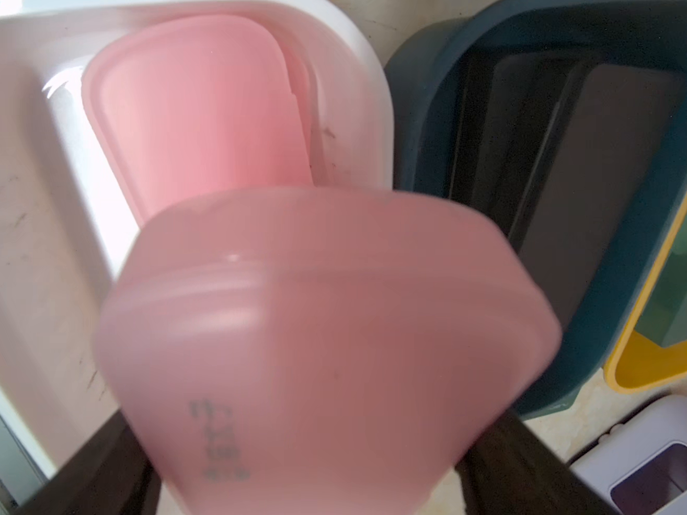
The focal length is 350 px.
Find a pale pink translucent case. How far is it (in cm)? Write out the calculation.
Pixel: (191, 103)
Endpoints: (98, 137), (307, 86)
Size in pixels = √((307 - 98)² + (137 - 86)²) = 215 px
Actual size ≈ 7.9 cm
Distance from the camera = focal length · actual size / size in pixels = 350 · 7.9 / 215 = 12.9 cm
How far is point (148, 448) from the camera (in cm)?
6.8
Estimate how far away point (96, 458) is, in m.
0.066
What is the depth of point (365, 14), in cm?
17.2
